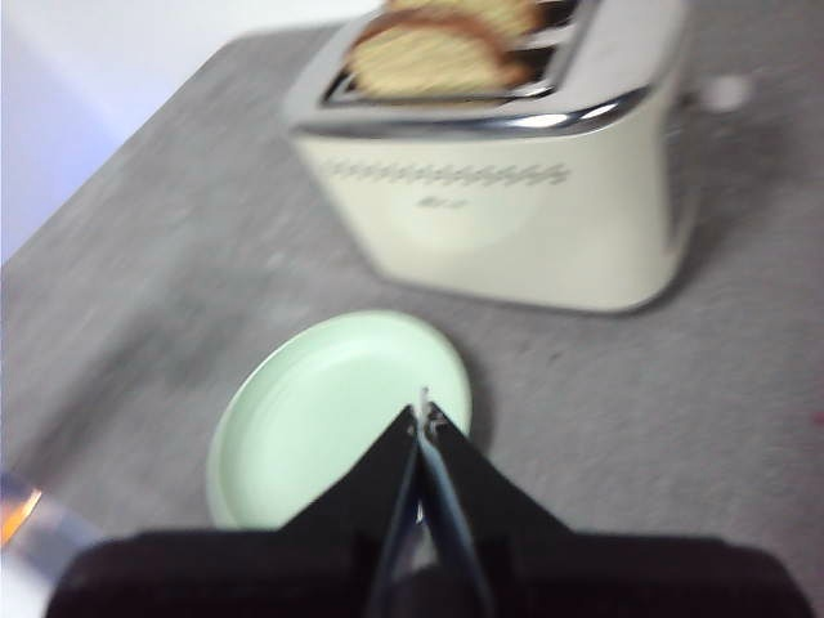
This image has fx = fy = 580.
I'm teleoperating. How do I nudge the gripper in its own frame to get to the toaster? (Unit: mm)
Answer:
right 70 millimeters, up 14 millimeters, forward 216 millimeters
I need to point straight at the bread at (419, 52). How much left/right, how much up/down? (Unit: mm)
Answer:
left 1 millimeter, up 88 millimeters
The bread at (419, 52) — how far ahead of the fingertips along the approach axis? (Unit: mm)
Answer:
244 millimeters
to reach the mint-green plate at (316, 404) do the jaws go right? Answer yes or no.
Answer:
no
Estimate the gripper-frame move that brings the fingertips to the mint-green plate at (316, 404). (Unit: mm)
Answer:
left 83 millimeters, down 165 millimeters, forward 283 millimeters
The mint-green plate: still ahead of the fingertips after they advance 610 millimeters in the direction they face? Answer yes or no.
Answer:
no
